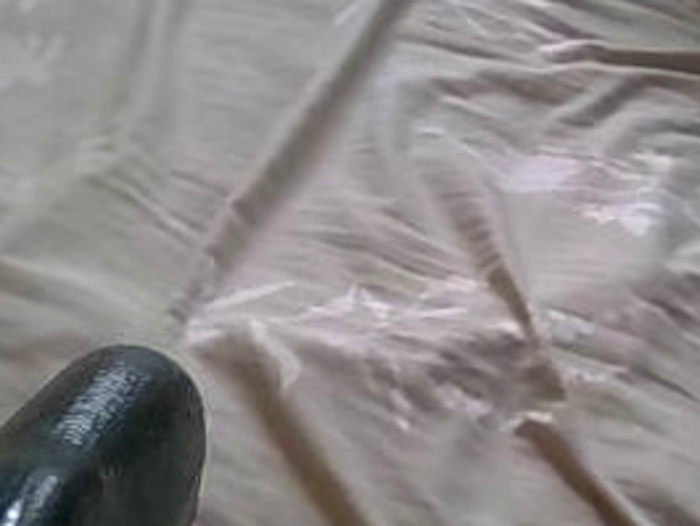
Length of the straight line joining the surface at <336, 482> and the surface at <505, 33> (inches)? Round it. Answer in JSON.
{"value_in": 17}
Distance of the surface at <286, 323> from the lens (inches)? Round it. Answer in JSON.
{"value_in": 21}
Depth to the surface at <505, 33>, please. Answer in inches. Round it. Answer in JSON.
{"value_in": 31}
